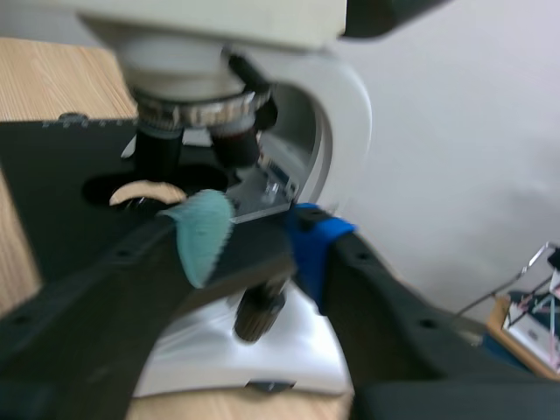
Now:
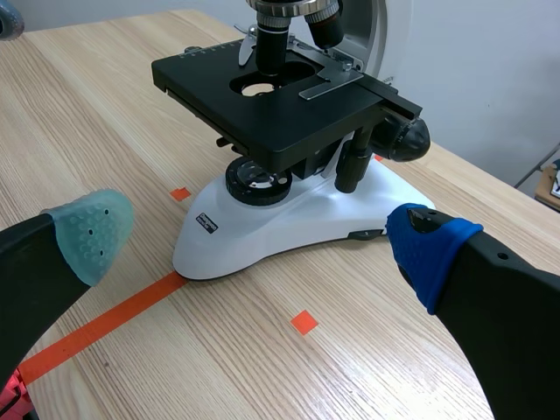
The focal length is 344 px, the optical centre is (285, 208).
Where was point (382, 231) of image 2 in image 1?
[293, 385]
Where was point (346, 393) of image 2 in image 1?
out of view
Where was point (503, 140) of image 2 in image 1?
[463, 258]
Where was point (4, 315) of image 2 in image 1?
on the gripper
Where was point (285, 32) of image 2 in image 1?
[177, 139]
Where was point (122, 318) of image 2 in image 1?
out of view
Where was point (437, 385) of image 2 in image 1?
out of view
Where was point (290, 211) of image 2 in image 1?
[167, 349]
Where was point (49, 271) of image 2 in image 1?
on the gripper
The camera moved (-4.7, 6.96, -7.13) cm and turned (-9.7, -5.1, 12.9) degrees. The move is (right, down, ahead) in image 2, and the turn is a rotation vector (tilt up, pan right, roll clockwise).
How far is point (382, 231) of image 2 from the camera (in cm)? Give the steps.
Same point in image 1: (293, 385)
Lens distortion: small
Corrected for the turn = (293, 385) rotated by (9.7, 5.1, -12.9) degrees = (353, 309)
Shift in y = 309 - 231 = 78 px
Pixels from centre = 309 - 208 = 101 px
Depth = (focal length * move down - pixels from centre * move ahead) / shift = (344 * 6.96 - 101 * (-7.13)) / 78 = (2394.24 - (-720.13)) / 78 = 3114.37 / 78 = 39.9 cm
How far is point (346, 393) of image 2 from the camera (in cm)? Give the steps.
Same point in image 1: out of view, so can't triangulate
Depth ~ 28.8 cm
